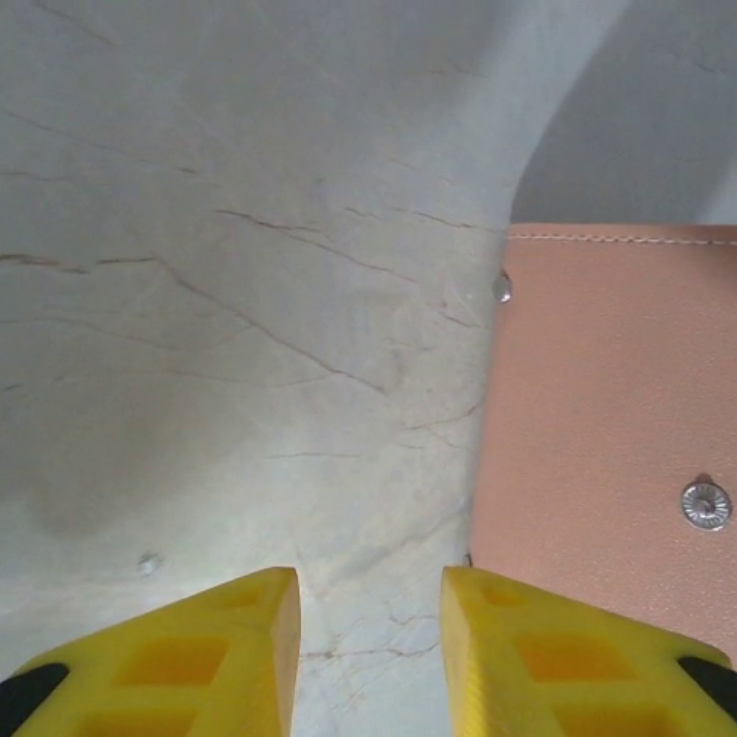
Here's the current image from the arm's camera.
The leather cover at (665, 356) sits on which side of the fingers, left or right? right
how far do I still have to push forward to be even with the leather cover at (665, 356)
Give it in cm. Round it. 4
